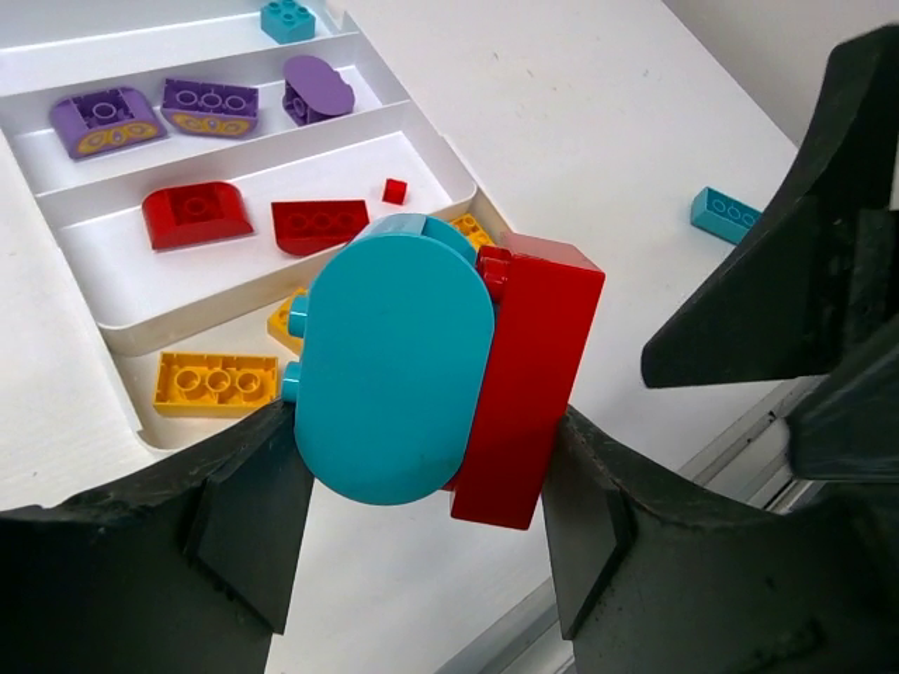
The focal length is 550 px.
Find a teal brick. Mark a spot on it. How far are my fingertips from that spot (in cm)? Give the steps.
Where the fingertips would meet: pixel (427, 404), depth ≈ 14.9 cm
Teal brick: pixel (288, 21), depth ≈ 44.0 cm
Ahead = object depth − fingertip depth = 44.0 − 14.9 = 29.1 cm
Right of the fingertips ≈ -12.4 cm
Down from the fingertips ≈ -27.5 cm
Distance = √(ahead² + right² + down²) = √(29.1² + (-12.4)² + (-27.5)²) = 41.9 cm
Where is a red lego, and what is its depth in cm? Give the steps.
Position in the image: (204, 211)
Opposite edges: (147, 221), (241, 206)
Span in the image = √((241 − 147)² + (221 − 206)²) = 95 px
Real span ≈ 5.7 cm
Depth = focal length × real span / span in the image = 550 × 5.7 / 95 = 33.0 cm
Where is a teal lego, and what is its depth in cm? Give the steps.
Position in the image: (717, 214)
Opposite edges: (713, 234), (731, 198)
Span in the image = √((731 − 713)² + (234 − 198)²) = 40 px
Real span ≈ 3.6 cm
Depth = focal length × real span / span in the image = 550 × 3.6 / 40 = 49.5 cm
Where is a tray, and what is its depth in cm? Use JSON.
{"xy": [201, 298], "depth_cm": 31.2}
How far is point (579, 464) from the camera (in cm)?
9.9
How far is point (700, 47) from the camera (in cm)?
64.9
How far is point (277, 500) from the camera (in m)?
0.111
